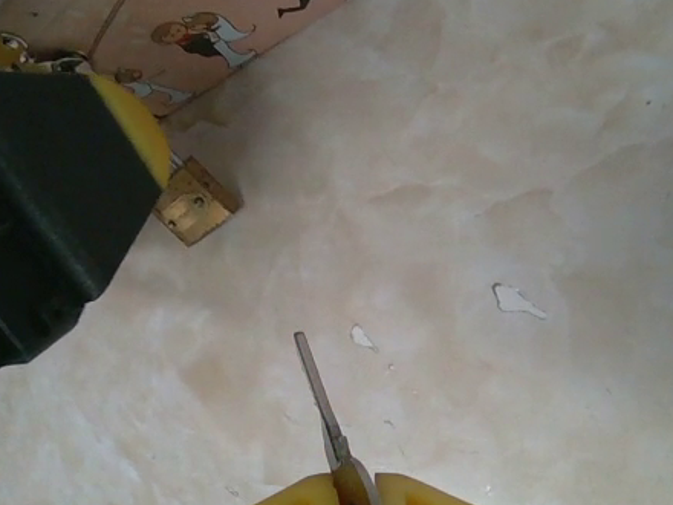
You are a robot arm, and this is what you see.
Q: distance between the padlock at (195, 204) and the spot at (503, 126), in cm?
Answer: Taking depth into account, the padlock at (195, 204) and the spot at (503, 126) are 11.4cm apart.
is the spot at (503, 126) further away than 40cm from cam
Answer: nope
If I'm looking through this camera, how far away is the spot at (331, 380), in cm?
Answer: Along the camera's viewing axis, the spot at (331, 380) is 20.0cm out.
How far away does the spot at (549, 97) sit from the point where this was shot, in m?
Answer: Measured from the camera, the spot at (549, 97) is 0.162m away.
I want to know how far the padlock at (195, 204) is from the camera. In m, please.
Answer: The depth of the padlock at (195, 204) is 0.224m.
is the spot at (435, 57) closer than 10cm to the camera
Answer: nope
